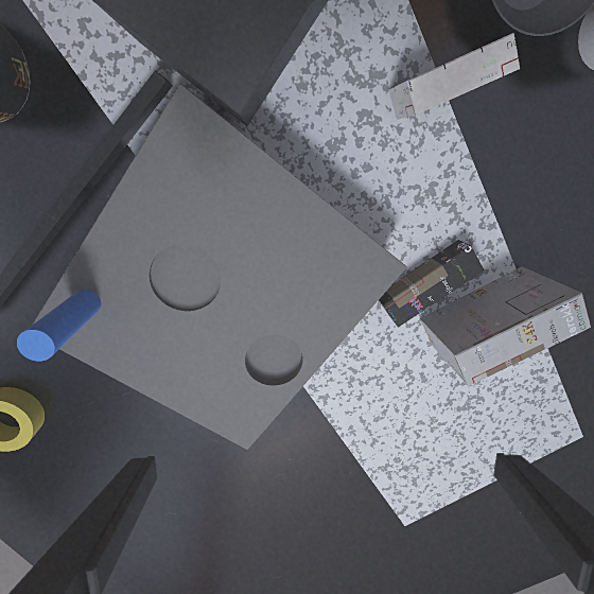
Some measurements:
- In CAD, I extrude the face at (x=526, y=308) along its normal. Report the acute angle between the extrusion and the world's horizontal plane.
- 0°
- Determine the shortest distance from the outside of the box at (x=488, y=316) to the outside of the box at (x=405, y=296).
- 1.7 cm
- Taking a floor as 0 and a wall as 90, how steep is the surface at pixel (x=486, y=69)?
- 0°
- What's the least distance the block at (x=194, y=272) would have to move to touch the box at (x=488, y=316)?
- 6.9 cm
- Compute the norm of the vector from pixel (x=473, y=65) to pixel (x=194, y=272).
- 22.2 cm
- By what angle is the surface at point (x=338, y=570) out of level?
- 0°
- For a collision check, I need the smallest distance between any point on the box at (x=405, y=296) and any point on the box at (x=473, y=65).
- 10.7 cm
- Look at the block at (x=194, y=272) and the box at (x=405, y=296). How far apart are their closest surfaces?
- 2.2 cm
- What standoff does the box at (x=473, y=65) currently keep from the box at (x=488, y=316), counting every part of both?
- 15.4 cm
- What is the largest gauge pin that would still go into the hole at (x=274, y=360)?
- 4.3 cm
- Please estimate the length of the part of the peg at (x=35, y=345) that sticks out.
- 6.2 cm
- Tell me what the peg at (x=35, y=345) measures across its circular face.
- 1.8 cm
